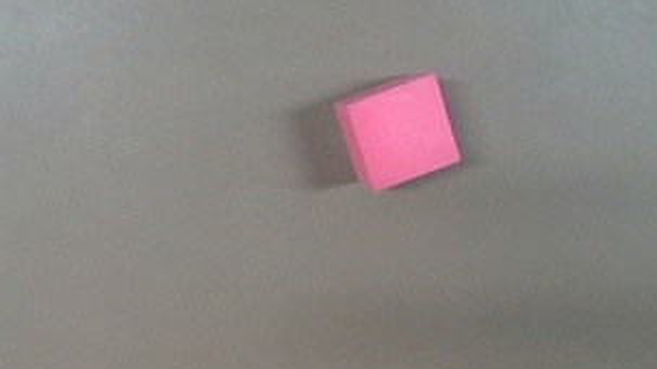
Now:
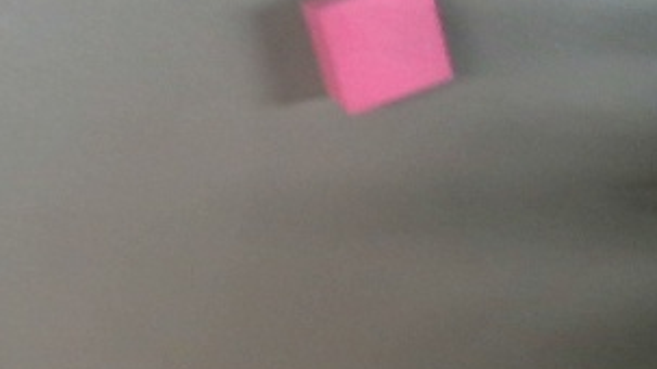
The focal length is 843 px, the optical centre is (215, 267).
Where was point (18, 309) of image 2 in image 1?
[87, 367]
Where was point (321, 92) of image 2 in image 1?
[352, 176]
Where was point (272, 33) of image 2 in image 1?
[309, 129]
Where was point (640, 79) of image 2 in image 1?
[629, 167]
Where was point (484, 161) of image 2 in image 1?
[496, 238]
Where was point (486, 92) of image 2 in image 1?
[495, 178]
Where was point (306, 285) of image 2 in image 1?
[341, 348]
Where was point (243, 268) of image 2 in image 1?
[285, 332]
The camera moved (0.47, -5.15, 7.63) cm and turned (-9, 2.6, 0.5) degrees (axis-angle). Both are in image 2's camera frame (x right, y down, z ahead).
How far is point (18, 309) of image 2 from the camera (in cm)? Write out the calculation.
Same point in image 1: (87, 367)
Lens distortion: small
With the camera's turn undone = (87, 367) rotated by (9, -2.6, -0.5) degrees = (49, 236)
Shift in y = 236 - 309 = -73 px
Pixels from centre = 236 - 267 = -31 px
Depth = (focal length · move down - pixels from centre · move ahead) / shift = (843 · (-5.15) - (-31) · 7.63) / (-73) = (-4341.45 - (-236.53)) / (-73) = -4104.92 / (-73) = 56.2 cm
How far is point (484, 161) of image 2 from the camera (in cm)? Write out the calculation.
Same point in image 1: (496, 238)
Lens distortion: small
With the camera's turn undone = (496, 238) rotated by (9, -2.6, -0.5) degrees = (458, 103)
Shift in y = 103 - 161 = -58 px
Pixels from centre = 103 - 267 = -164 px
Depth = (focal length · move down - pixels from centre · move ahead) / shift = (843 · (-5.15) - (-164) · 7.63) / (-58) = (-4341.45 - (-1251.32)) / (-58) = -3090.13 / (-58) = 53.3 cm
